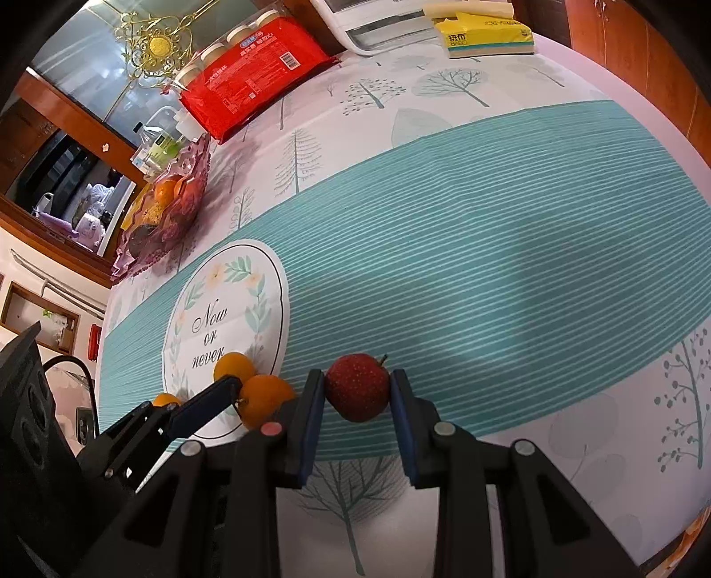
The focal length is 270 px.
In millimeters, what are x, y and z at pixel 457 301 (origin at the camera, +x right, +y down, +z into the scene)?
(57, -2, 146)

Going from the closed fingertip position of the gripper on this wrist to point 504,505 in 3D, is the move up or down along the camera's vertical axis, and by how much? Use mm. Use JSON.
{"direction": "down", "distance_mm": 23}

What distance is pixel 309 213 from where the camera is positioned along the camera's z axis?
22.6cm

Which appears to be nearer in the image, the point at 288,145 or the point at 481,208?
the point at 481,208

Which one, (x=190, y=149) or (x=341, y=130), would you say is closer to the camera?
(x=341, y=130)

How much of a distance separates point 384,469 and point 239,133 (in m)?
0.579

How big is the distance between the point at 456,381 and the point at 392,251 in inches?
3.63

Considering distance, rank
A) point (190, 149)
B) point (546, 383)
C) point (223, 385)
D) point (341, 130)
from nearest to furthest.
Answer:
point (546, 383) < point (223, 385) < point (341, 130) < point (190, 149)

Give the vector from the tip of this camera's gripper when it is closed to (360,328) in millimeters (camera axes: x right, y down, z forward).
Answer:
(1, -23, 38)

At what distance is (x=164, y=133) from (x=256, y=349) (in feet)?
2.295

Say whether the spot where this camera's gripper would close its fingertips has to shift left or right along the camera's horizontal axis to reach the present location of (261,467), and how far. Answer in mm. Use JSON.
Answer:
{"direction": "left", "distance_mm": 27}

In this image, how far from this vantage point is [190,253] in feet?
1.024

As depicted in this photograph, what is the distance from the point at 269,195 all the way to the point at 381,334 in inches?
8.10

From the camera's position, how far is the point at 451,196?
0.171m

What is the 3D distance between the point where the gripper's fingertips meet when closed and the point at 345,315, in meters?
0.055

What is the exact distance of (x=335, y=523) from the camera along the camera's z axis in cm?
12.7

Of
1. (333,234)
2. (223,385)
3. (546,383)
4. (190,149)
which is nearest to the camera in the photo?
(546,383)

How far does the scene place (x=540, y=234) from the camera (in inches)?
5.31

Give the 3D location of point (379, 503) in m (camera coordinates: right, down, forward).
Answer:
(0.013, 0.110, 0.123)

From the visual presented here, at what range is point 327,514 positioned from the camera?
0.430 ft

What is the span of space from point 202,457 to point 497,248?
0.570 feet

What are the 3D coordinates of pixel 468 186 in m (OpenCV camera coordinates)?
(0.080, -0.085, 0.168)

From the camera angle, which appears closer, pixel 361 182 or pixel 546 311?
pixel 546 311

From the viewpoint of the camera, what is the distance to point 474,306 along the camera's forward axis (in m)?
0.141

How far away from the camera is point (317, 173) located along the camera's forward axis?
24.4 centimetres

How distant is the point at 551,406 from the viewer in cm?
10.4

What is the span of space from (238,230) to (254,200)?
0.040 metres
